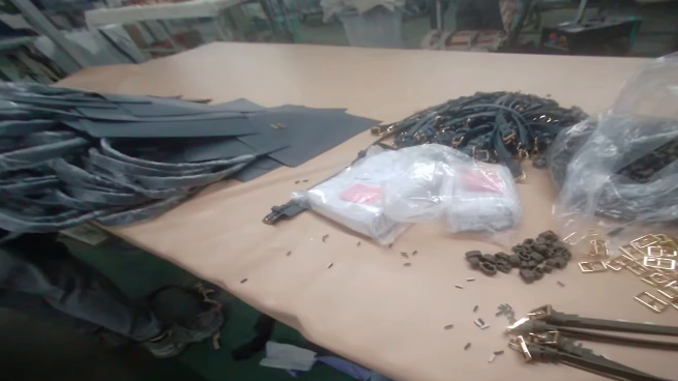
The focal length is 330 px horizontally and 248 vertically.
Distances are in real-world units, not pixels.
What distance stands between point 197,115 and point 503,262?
0.776 metres

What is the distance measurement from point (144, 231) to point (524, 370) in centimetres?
63.8

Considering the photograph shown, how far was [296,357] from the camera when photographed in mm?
1006

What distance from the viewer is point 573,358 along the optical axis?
228mm

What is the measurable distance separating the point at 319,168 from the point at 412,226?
309 millimetres

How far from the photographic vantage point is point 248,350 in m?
1.143

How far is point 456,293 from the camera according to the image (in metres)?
0.341

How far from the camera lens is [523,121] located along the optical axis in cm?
57.5

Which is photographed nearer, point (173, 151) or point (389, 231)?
point (389, 231)

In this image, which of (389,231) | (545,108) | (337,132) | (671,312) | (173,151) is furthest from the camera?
(337,132)

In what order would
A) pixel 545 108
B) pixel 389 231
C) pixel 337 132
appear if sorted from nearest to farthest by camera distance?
pixel 389 231 < pixel 545 108 < pixel 337 132

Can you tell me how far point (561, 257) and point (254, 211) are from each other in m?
0.485

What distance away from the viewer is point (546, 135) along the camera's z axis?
1.870 ft

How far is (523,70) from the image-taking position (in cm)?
144.8

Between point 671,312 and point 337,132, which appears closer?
point 671,312

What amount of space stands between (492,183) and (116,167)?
0.608 m

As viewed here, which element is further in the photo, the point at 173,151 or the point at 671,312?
the point at 173,151

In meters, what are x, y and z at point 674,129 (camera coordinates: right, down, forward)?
(0.476, -0.125, 0.431)

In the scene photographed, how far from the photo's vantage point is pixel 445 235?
1.414 ft

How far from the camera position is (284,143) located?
80.6 centimetres

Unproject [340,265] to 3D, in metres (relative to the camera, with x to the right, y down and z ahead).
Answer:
(0.001, 0.131, 0.431)

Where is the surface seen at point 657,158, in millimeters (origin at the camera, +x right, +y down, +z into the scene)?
(447, -70, 417)

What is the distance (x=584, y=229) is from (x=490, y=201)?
0.133m
